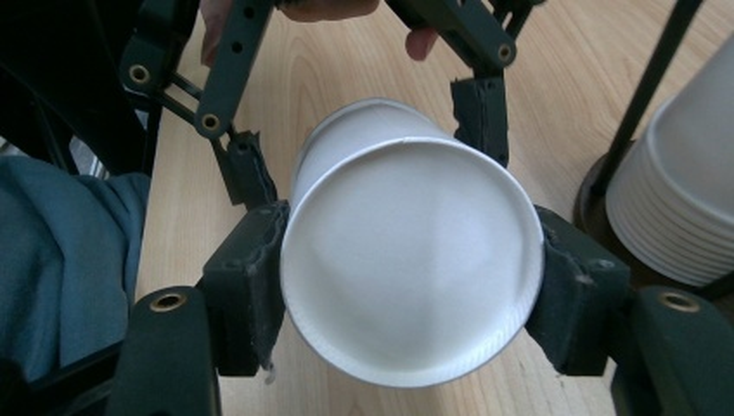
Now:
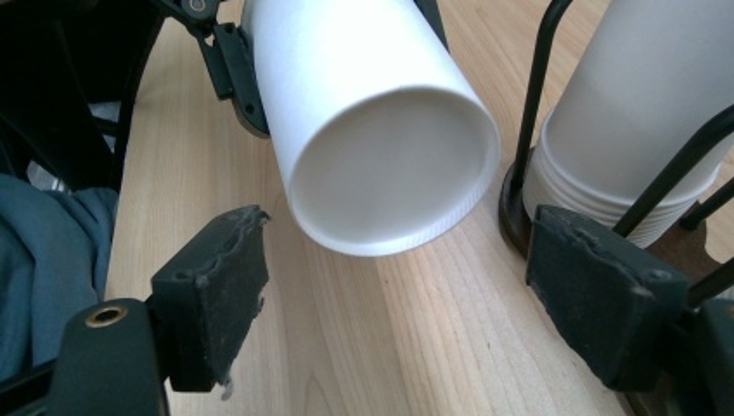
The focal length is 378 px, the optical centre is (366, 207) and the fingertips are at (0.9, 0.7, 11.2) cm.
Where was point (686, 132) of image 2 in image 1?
out of view
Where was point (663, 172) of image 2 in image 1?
out of view
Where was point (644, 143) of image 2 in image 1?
out of view
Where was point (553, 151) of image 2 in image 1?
[660, 154]
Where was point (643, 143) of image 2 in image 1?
out of view
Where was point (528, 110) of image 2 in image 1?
[635, 102]
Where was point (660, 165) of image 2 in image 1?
out of view
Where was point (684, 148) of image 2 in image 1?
out of view
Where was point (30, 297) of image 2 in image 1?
[59, 299]
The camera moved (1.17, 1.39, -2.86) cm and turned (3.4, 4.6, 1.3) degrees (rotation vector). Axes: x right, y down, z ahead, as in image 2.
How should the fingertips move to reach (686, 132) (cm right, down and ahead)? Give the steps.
Match in image 1: out of view, so can't triangulate
Depth by eye: about 13.2 cm
Right of the camera = (x - centre x) * depth / focal length = (686 - 366) * 13.2 / 378 = 11.2 cm
Down from the camera = (y - centre y) * depth / focal length = (132 - 207) * 13.2 / 378 = -2.6 cm
Offset = (right, down, depth) - fingertips = (11.2, -2.6, 13.2) - (0.9, 0.7, 11.2) = (10.3, -3.3, 2.0) cm
Is that point where the fingertips would close? no
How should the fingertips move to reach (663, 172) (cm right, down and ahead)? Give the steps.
Match in image 1: out of view, so can't triangulate
Depth by eye: about 13.0 cm
Right of the camera: about 10.4 cm
Down from the camera: about -1.2 cm
Offset = (right, down, depth) - fingertips = (10.4, -1.2, 13.0) - (0.9, 0.7, 11.2) = (9.5, -1.9, 1.8) cm
Is that point where the fingertips would close? no
